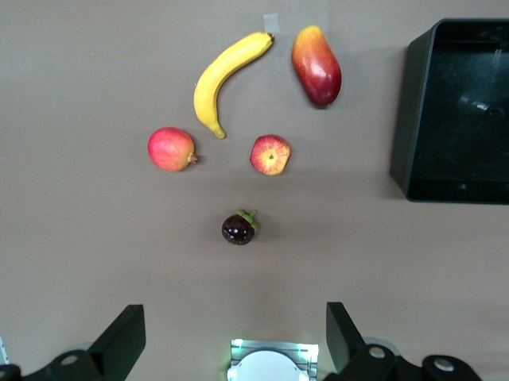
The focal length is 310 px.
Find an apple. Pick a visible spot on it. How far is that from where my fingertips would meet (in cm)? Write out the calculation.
Where the fingertips would meet: at (237, 310), depth ≈ 16.4 cm
Apple: at (270, 153), depth ≈ 50.2 cm
Forward = object depth − fingertip depth = 50.2 − 16.4 = 33.8 cm
Right of the fingertips ≈ 3.3 cm
Down from the fingertips ≈ -12.8 cm
Straight-line distance = √(forward² + right² + down²) = √(33.8² + 3.3² + (-12.8)²) = 36.3 cm
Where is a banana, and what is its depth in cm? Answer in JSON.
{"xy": [225, 76], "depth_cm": 50.3}
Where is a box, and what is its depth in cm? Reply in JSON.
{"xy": [406, 120], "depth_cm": 46.3}
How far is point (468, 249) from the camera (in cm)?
58.1
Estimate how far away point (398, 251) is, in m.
0.59
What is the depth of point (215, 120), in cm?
53.4
